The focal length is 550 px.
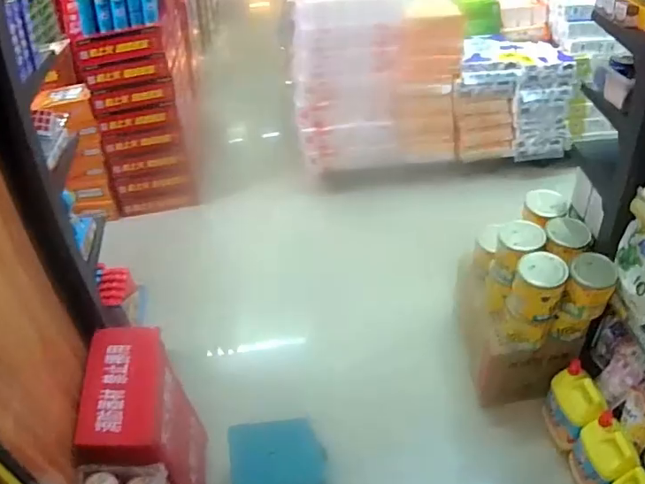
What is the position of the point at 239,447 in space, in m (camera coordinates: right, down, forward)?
(-0.248, 0.580, 1.456)

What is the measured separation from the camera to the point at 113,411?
3.904ft

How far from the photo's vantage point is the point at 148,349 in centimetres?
133.4

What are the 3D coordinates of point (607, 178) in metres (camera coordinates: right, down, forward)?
(0.783, -0.164, 1.347)

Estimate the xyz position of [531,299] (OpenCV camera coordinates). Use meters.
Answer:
(0.584, 0.171, 1.457)

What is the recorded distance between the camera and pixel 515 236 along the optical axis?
1.530 metres

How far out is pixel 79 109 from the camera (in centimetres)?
234.3

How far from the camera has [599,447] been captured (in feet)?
4.311

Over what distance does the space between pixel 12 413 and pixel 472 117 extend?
2.275 m

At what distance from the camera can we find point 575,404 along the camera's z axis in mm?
1438

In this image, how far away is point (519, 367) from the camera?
160.4 cm

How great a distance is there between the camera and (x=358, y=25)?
2.234 metres

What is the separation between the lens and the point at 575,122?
8.354 ft
